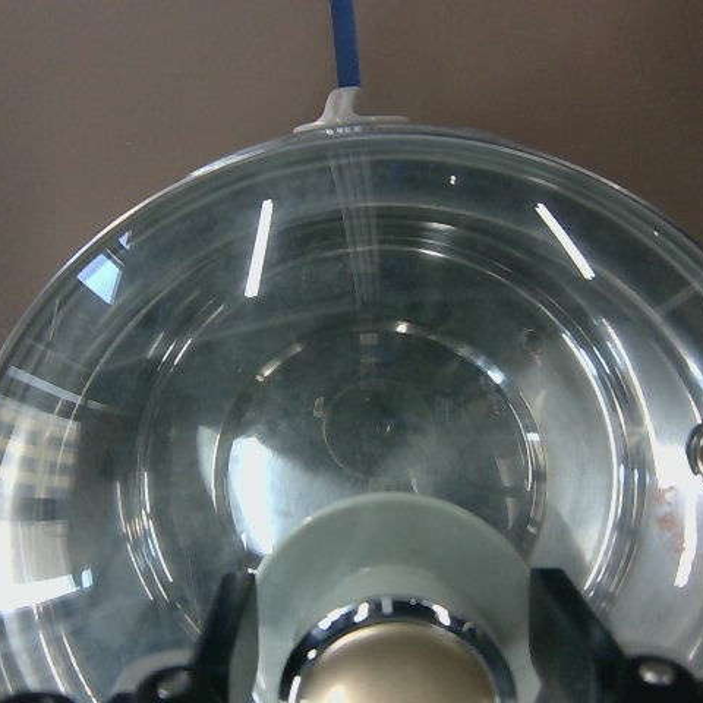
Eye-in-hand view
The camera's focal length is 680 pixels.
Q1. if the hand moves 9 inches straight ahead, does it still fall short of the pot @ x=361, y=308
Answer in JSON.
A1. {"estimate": false}

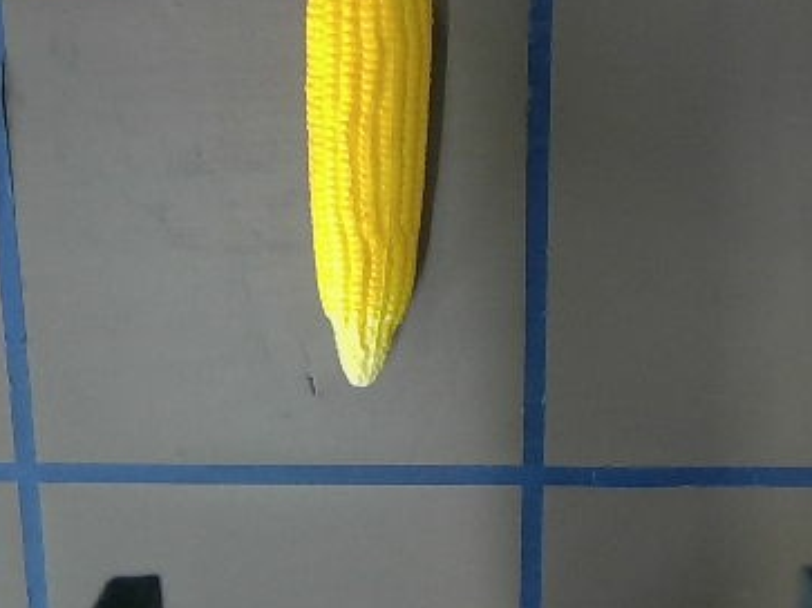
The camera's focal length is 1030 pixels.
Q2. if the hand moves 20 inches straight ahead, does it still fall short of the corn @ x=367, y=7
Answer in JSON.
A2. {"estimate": false}

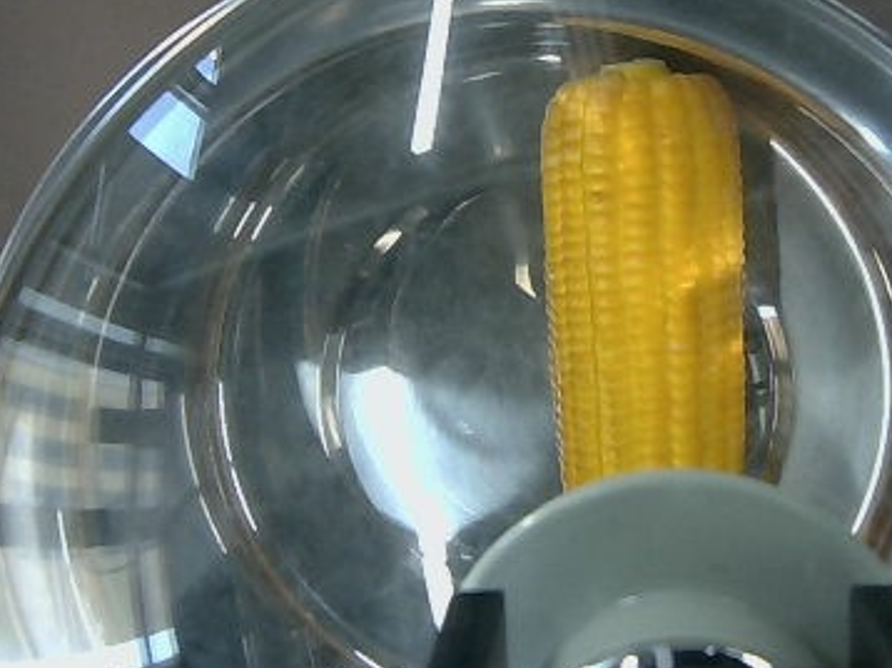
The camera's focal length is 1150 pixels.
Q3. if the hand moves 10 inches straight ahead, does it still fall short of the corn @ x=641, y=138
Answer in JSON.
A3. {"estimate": false}

